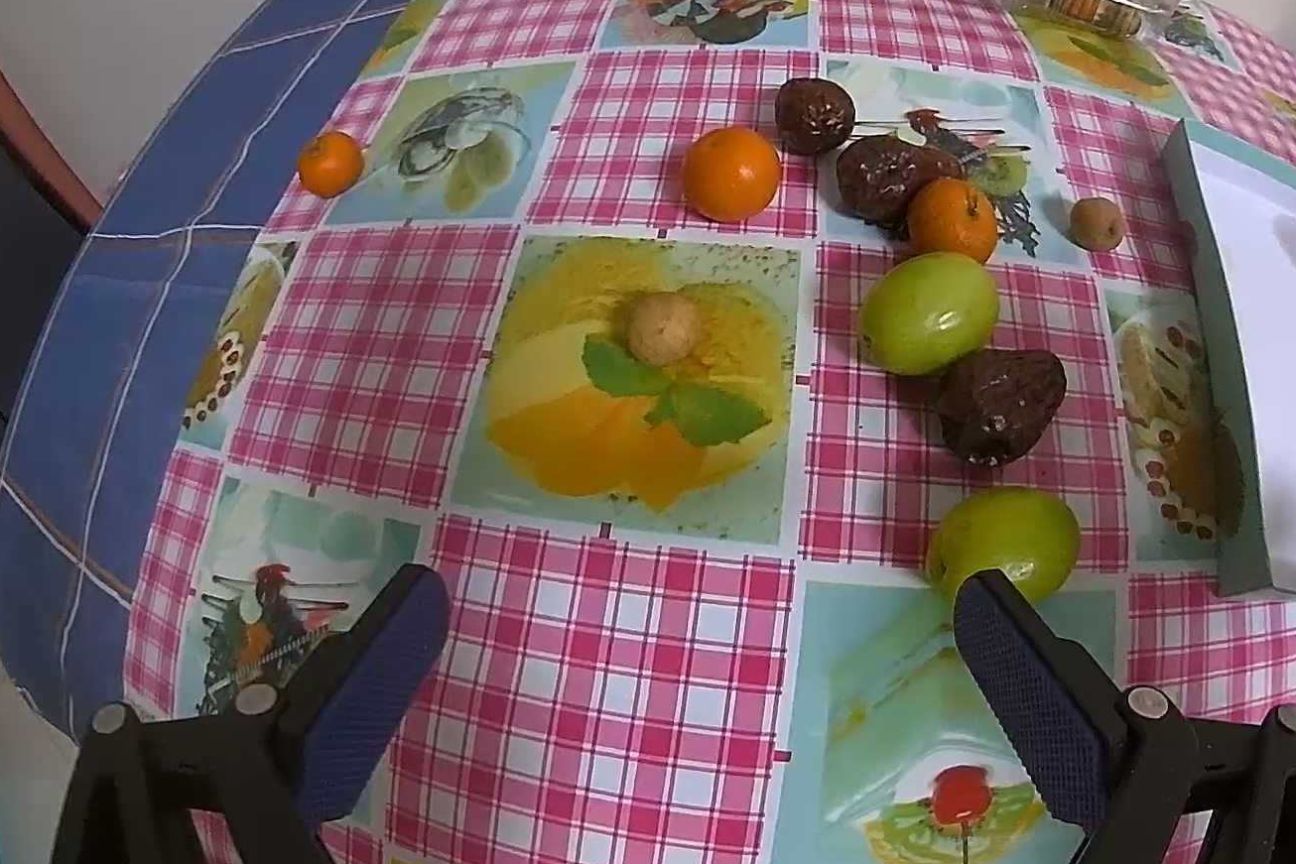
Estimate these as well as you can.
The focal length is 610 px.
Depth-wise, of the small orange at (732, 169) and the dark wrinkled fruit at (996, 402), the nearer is the dark wrinkled fruit.
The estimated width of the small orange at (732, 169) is 3.7cm.
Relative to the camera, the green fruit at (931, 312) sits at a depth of 17.8cm.
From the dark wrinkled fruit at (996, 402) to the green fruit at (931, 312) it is 3.4cm.
